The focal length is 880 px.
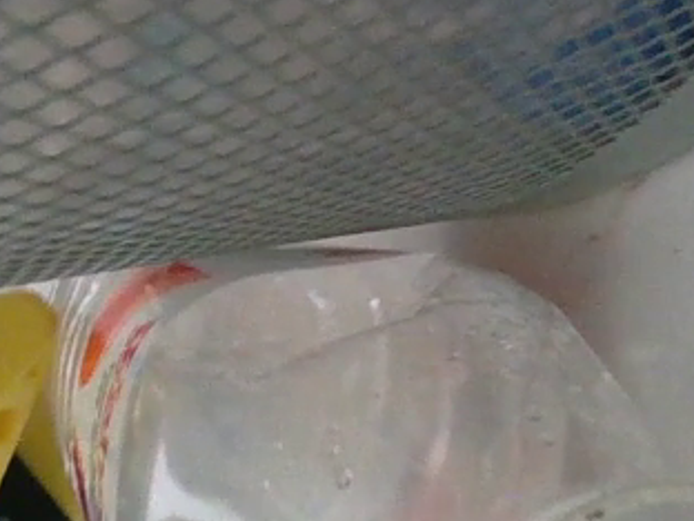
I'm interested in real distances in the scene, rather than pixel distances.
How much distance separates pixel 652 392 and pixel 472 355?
0.04m

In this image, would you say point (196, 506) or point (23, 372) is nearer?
point (196, 506)

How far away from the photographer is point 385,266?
10.4 cm

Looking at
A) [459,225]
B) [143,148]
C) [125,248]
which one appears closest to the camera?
[143,148]

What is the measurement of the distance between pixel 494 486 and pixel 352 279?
0.03 metres

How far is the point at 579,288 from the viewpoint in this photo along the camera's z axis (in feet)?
0.44

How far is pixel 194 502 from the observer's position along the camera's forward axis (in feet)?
0.31

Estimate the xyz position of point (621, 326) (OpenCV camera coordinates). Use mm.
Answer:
(40, 10, 127)

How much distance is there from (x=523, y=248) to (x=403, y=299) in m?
0.05

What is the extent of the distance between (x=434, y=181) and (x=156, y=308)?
0.126 feet

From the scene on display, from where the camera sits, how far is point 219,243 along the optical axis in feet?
0.34

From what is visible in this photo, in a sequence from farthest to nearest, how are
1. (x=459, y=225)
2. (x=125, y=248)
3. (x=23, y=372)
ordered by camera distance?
(x=23, y=372) → (x=459, y=225) → (x=125, y=248)

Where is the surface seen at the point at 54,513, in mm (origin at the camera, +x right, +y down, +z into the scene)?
(-87, 75, 255)

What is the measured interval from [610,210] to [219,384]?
0.210ft

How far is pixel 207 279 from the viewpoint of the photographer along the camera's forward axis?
109 mm

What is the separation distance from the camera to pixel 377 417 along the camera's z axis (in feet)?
0.30

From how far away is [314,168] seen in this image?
0.294 feet

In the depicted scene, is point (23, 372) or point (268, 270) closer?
point (268, 270)

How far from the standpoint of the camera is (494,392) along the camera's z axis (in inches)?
3.56

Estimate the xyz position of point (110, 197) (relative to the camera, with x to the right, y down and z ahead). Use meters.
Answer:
(-0.022, -0.006, 0.081)

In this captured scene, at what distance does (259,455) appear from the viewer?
0.305 ft

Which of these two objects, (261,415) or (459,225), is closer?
(261,415)

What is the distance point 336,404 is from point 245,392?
1.1 centimetres
